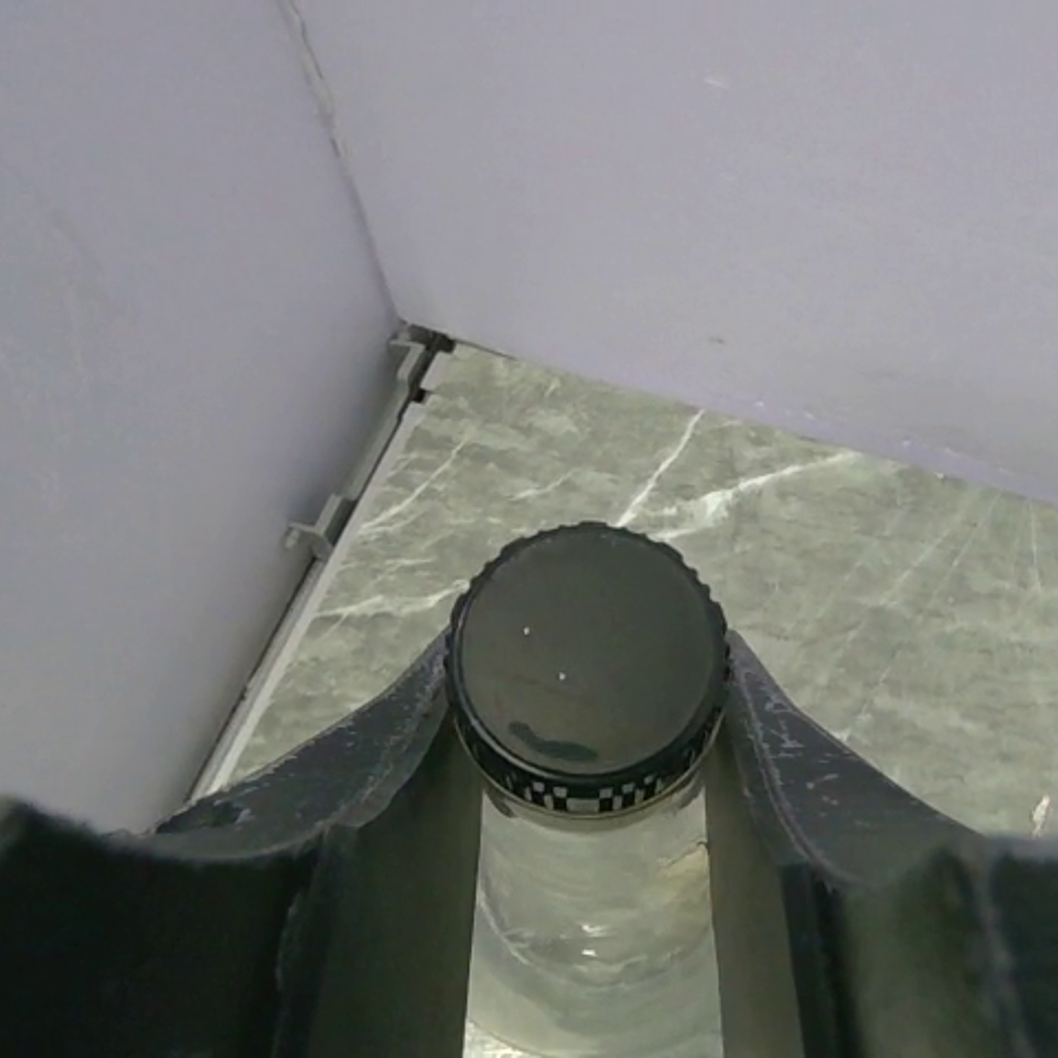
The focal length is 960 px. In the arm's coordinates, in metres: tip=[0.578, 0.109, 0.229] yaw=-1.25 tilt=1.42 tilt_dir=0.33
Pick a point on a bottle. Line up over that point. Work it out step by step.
Bottle: pixel (589, 633)
Spot straight below the gripper: (608, 646)
Offset right in the picture ≈ 0.000 m
Offset up in the picture ≈ -0.014 m
Picture right, in the arm's axes = (cos(yaw), sin(yaw)) = (cos(-1.25), sin(-1.25)) = (0.315, -0.949)
Picture up, in the arm's axes = (-sin(yaw), cos(yaw)) = (0.949, 0.315)
Move = offset right × picture right + offset up × picture up = 0.000 × (0.315, -0.949) + (-0.014) × (0.949, 0.315) = (-0.013, -0.004) m
Target = tip + move = (0.578, 0.109) + (-0.013, -0.004) = (0.565, 0.105) m
Distance to move = √((-0.013)² + (-0.004)²) = 0.014 m
Lined up before the move (within 0.02 m)? 0.014 < 0.02, so yes
